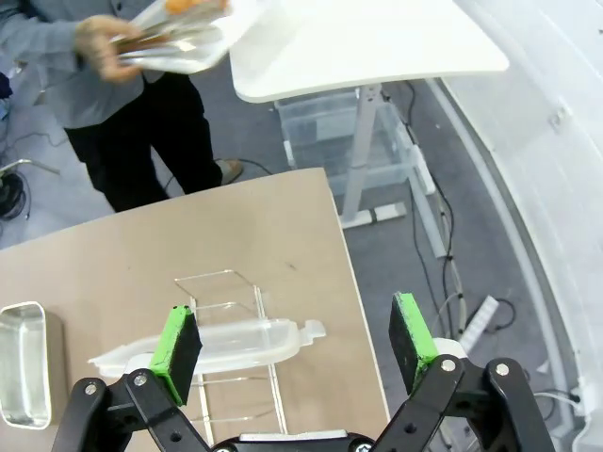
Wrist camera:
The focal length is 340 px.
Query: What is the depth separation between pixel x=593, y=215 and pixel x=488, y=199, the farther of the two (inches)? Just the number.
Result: 25
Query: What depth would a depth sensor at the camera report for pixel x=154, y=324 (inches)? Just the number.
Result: 17
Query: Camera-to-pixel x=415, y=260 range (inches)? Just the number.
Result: 55
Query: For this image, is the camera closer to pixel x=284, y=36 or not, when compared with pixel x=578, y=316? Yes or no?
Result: Yes.
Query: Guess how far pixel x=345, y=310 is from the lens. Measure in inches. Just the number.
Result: 17
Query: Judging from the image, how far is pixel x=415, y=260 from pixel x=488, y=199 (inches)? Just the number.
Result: 21
